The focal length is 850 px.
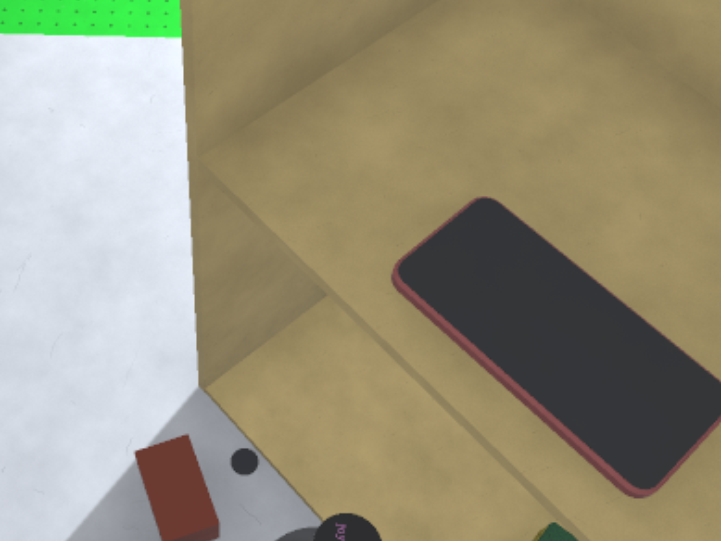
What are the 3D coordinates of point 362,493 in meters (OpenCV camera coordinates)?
(0.002, 0.177, 0.668)

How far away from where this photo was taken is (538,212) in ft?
1.482

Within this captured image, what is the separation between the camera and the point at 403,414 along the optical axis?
71.0 centimetres

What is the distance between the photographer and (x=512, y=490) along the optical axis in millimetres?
690

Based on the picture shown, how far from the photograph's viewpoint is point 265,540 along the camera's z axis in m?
0.645

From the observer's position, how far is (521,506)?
68.4 centimetres

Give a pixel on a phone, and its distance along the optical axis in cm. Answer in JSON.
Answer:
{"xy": [564, 345], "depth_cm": 40.3}

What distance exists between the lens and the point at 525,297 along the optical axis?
0.414 m

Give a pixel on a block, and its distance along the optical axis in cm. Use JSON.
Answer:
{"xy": [178, 493], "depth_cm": 60.9}

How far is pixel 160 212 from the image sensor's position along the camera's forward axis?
0.788 meters

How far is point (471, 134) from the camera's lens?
47.3 cm

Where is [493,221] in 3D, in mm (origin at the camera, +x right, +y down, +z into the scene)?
(64, -23, 434)
